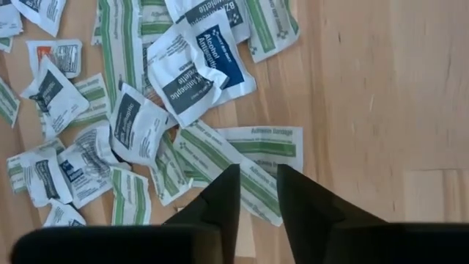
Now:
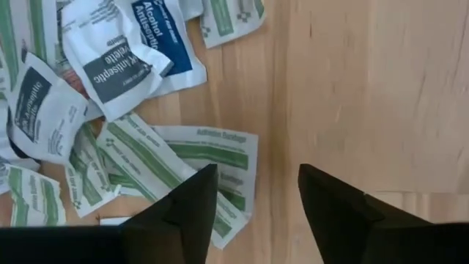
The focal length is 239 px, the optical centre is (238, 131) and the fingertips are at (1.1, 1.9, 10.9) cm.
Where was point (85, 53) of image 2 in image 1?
[163, 78]
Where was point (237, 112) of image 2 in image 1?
[283, 111]
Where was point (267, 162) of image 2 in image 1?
[312, 149]
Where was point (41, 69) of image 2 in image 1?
[133, 93]
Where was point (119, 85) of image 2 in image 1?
[189, 99]
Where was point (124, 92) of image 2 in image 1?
[193, 104]
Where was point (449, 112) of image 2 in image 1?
out of view
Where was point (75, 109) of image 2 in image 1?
[159, 120]
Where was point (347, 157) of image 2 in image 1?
[385, 140]
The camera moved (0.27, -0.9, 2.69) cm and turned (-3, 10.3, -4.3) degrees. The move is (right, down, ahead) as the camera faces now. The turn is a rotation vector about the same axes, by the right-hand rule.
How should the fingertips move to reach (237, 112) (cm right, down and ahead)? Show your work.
Match in image 1: (283, 111)
Lens distortion: small
With the camera's turn undone = (283, 111) rotated by (3, -10.3, 4.3) degrees = (241, 101)
Parallax in y = 101 − 112 = -11 px
Pixels from centre = 101 − 131 = -30 px
Depth = (focal length × move down − pixels from centre × move ahead) / parallax = (239 × (-0.9) − (-30) × 2.69) / (-11) = (-215.1 − (-80.7)) / (-11) = -134.4 / (-11) = 12.2 cm
Right of the camera = (x − centre x) × depth / focal length = (237 − 238) × 12.2 / 239 = -0.1 cm
Down from the camera = (y − centre y) × depth / focal length = (112 − 131) × 12.2 / 239 = -1.0 cm
Offset = (right, down, depth) − fingertips = (-0.1, -1.0, 12.2) − (1.1, 1.9, 10.9) = (-1.2, -2.9, 1.3) cm
If I closed now, would that point be between the fingertips? no
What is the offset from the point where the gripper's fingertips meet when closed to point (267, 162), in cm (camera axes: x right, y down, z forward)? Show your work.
Match in image 1: (312, 149)
Lens distortion: small
With the camera's turn undone = (312, 149) rotated by (3, -10.3, 4.3) degrees = (266, 140)
Parallax in y = 140 − 162 = -22 px
Pixels from centre = 140 − 131 = 9 px
Depth = (focal length × move down − pixels from centre × move ahead) / parallax = (239 × (-0.9) − 9 × 2.69) / (-22) = (-215.1 − 24.21) / (-22) = -239.31 / (-22) = 10.9 cm
Right of the camera = (x − centre x) × depth / focal length = (267 − 238) × 10.9 / 239 = 1.3 cm
Down from the camera = (y − centre y) × depth / focal length = (162 − 131) × 10.9 / 239 = 1.4 cm
Offset = (right, down, depth) − fingertips = (1.3, 1.4, 10.9) − (1.1, 1.9, 10.9) = (0.2, -0.5, 0.0) cm
If I closed now, would that point be between the fingertips? yes
